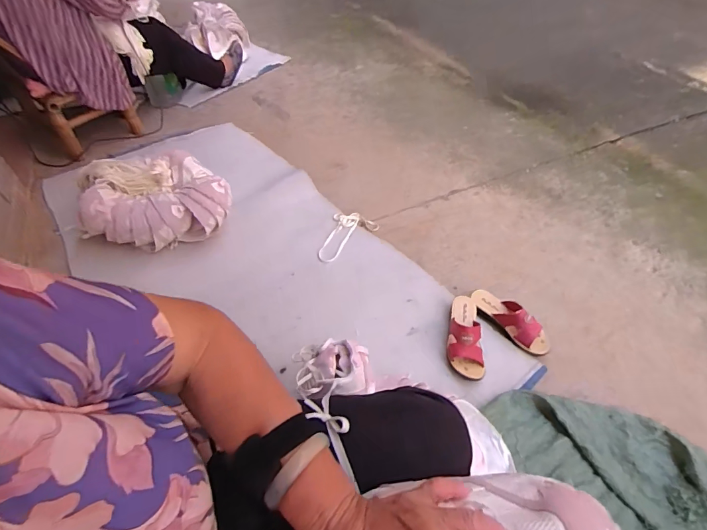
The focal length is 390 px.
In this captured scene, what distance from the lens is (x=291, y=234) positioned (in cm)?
124.8

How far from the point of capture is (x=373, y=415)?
42.3cm

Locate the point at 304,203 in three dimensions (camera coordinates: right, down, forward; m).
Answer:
(-0.169, -0.213, 1.331)

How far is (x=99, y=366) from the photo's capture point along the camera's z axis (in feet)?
0.745

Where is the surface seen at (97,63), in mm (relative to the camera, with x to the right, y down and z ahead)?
(-895, -702, 1349)

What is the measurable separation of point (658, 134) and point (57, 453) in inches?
92.11

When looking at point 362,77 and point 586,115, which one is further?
point 362,77

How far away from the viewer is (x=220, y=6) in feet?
6.977

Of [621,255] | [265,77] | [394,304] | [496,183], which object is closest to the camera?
[394,304]

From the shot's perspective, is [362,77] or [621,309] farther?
[362,77]

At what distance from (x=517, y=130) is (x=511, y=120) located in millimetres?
84

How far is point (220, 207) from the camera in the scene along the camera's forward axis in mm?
1156

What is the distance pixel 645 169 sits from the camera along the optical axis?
1600 millimetres

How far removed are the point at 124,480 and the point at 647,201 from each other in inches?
69.97

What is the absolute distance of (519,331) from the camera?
99.7 centimetres

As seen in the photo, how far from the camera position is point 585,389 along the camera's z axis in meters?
0.939

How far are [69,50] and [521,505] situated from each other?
172.9cm

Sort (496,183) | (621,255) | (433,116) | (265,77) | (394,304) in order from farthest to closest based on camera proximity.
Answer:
1. (265,77)
2. (433,116)
3. (496,183)
4. (621,255)
5. (394,304)

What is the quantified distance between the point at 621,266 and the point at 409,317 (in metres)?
0.733

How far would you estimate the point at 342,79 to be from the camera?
203.3 cm

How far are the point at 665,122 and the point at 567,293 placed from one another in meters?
1.370

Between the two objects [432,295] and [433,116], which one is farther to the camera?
[433,116]

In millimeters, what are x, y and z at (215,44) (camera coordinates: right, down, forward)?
(-688, -1100, 1930)
